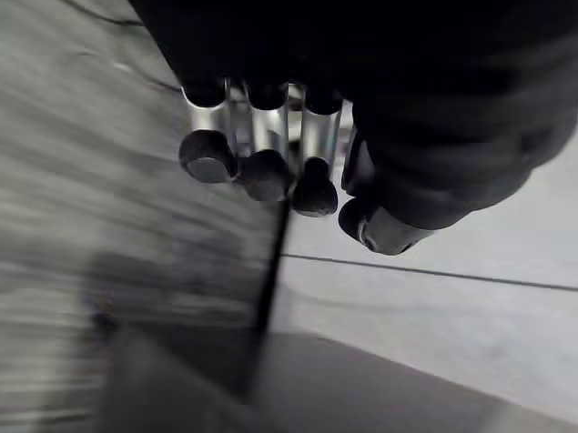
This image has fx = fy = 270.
Operator: Is the distance from the camera to the point at (547,191) greater than the distance to the point at (561,128)?
Robot: Yes.
Operator: Is the distance from the camera to the point at (97,105) greater than the distance to the point at (558,350)?
Robot: Yes.
Operator: Is the distance from the camera to the point at (535,245) greater than the distance to the point at (407,110)?
Robot: Yes.
Operator: Taking depth into account, what's the distance between the point at (558,350) and the point at (547,191)? Use mm.
Robot: 269
